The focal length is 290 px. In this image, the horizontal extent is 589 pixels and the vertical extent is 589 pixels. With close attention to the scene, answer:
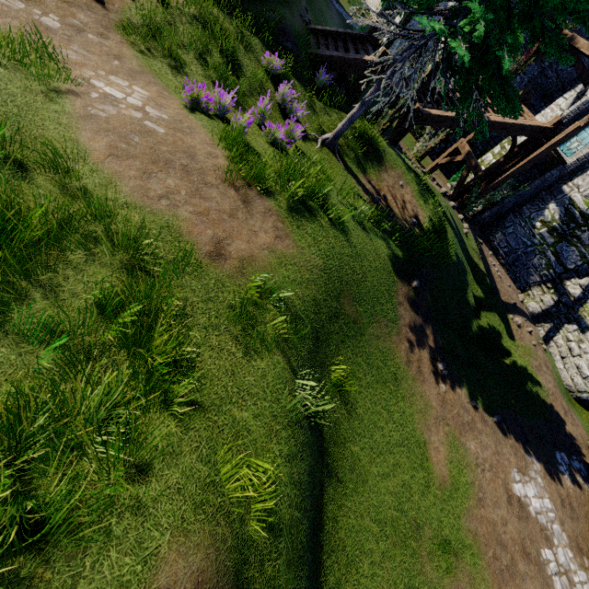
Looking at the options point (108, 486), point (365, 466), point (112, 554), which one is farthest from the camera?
point (365, 466)

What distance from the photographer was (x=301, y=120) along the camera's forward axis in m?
9.20

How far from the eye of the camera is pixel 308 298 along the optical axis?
539cm

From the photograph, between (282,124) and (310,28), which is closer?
(282,124)

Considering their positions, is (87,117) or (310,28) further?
(310,28)

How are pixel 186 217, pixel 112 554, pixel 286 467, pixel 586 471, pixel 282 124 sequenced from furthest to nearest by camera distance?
pixel 586 471 → pixel 282 124 → pixel 186 217 → pixel 286 467 → pixel 112 554

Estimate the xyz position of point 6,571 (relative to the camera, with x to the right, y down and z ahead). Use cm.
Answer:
(-179, 173, 184)

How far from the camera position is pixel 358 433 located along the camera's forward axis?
5594 mm

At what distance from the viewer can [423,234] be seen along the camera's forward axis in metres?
10.3

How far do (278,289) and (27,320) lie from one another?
294 centimetres

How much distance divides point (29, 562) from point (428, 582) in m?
6.03

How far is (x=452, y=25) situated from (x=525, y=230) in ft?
41.3

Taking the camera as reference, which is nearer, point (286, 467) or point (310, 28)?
point (286, 467)

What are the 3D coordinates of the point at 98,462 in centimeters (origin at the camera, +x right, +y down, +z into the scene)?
(-160, 137, 240)

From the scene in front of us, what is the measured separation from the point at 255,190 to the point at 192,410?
4143 mm

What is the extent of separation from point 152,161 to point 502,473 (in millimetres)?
10322

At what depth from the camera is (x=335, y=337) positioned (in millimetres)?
5910

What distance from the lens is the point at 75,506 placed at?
2.15m

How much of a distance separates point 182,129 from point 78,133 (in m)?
1.90

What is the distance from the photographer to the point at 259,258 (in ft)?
16.3

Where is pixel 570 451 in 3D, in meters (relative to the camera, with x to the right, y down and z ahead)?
(9.14, 5.20, 9.77)

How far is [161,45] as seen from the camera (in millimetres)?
7215

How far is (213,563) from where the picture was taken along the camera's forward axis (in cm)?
243
